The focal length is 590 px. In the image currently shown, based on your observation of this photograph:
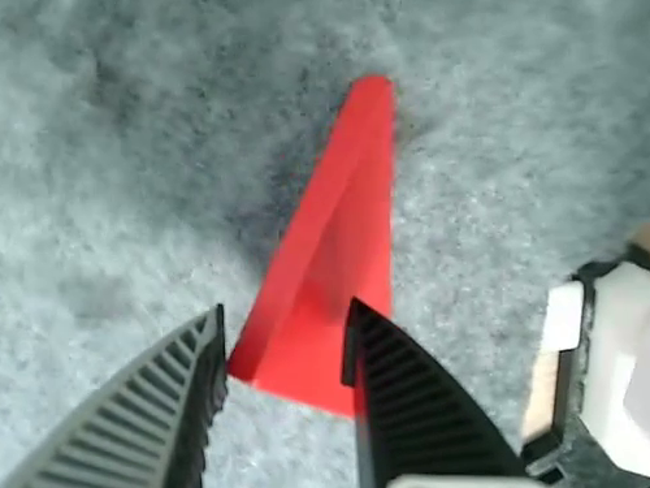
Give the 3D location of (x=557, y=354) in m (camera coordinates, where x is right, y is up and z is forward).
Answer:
(0.064, -0.031, 0.166)

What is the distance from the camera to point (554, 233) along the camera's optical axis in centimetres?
15.1

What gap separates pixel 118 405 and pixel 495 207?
98 millimetres

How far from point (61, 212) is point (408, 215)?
0.08 metres

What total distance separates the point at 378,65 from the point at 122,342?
9.3cm

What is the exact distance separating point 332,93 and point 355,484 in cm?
11.9

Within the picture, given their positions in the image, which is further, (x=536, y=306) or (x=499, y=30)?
(x=536, y=306)

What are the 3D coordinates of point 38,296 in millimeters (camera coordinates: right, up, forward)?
(-71, -13, 142)

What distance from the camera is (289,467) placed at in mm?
175

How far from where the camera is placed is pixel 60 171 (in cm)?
13.0

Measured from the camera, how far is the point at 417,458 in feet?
0.28

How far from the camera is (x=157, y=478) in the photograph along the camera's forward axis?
0.266ft

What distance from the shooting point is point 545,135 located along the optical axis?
0.14 metres

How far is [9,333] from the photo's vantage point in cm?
14.5

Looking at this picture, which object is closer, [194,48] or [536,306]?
[194,48]

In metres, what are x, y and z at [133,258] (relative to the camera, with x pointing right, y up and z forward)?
(-0.047, -0.003, 0.141)

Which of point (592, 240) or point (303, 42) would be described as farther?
point (592, 240)

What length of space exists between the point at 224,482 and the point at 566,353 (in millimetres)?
105

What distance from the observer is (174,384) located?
0.328 feet

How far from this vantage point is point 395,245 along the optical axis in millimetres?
147
